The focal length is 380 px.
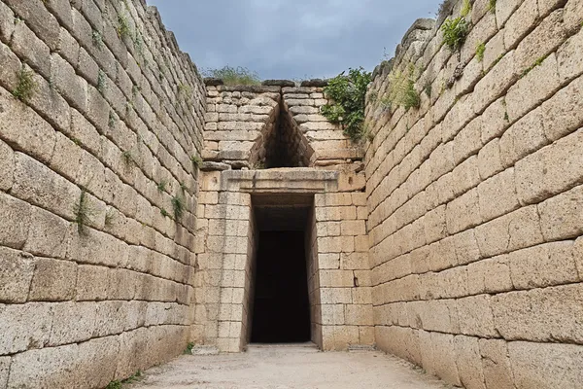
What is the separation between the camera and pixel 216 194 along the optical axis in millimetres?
6957

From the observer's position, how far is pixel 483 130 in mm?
3193

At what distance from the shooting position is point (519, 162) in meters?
2.73

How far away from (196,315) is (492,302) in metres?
4.70

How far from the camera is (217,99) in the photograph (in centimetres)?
770

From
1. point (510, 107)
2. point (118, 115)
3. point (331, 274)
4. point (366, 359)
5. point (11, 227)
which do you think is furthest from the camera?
point (331, 274)

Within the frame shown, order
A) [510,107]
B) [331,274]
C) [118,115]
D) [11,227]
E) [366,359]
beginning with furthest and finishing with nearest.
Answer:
[331,274] → [366,359] → [118,115] → [510,107] → [11,227]

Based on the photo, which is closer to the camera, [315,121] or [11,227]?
[11,227]

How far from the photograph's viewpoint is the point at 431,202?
414 centimetres

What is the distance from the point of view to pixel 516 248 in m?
2.73

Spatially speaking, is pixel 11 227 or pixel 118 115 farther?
pixel 118 115

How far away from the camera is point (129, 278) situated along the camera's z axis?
12.8 feet

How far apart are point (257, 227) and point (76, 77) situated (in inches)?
247

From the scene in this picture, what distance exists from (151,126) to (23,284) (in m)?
2.64

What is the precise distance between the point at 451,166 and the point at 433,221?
0.67m

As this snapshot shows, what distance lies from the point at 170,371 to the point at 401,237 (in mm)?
3314

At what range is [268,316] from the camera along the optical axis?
12.0 m

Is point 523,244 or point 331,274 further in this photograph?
point 331,274

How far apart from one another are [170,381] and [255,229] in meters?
4.68

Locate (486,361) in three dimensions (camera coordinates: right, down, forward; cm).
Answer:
(158, 135, 305)

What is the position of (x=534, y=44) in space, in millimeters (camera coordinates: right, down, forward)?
(1680, -1036, 2598)

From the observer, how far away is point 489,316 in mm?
3037

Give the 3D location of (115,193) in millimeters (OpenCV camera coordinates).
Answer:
(-1704, -14, 3637)
